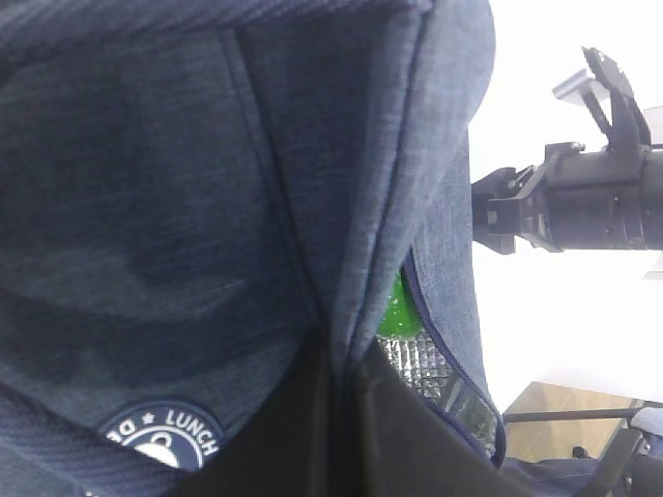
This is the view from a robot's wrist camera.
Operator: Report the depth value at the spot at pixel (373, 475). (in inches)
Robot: 2.6 in
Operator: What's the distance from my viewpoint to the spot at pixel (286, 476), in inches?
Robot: 2.5 in
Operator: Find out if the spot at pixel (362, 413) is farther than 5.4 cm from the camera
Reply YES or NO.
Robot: YES
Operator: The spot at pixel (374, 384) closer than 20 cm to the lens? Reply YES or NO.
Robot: YES
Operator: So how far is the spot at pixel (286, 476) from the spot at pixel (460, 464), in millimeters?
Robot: 23 mm
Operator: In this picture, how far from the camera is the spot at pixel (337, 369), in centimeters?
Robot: 10.1 cm
